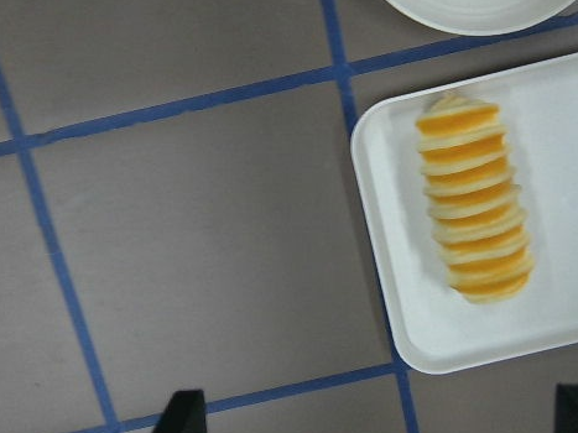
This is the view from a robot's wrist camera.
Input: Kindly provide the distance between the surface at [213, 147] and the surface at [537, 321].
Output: 28.8 cm
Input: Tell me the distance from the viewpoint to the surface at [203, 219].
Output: 44.0 cm
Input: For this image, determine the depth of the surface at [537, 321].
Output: 44.7 cm
